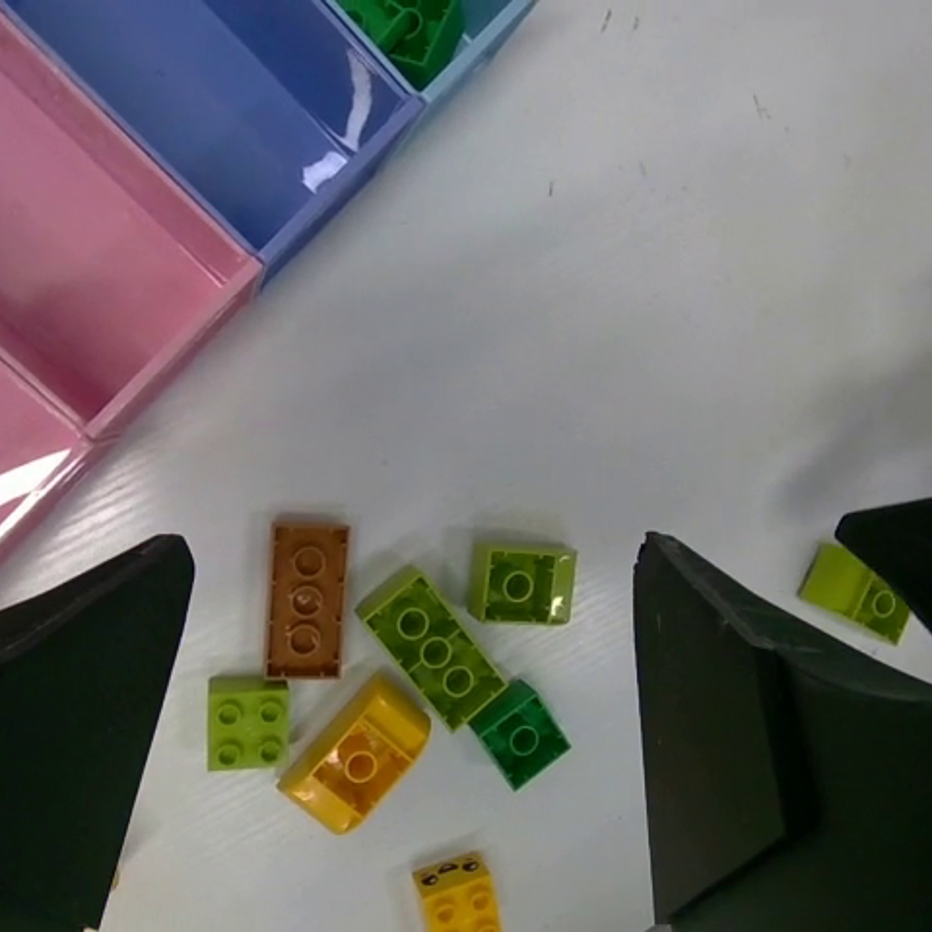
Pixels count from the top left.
**Question:** After exchanging the two side halves of this picture, would the right half contain the brown brick at x=309, y=552?
**Answer:** yes

**Question:** Which side of the image centre is crowded by the brown brick at x=309, y=552, left or right?
**Answer:** left

**Question:** Suppose the darker blue bin at x=259, y=101 and a cup placed at the exact middle of the image trade positions. Which way does the cup travel, right or left?
**Answer:** left

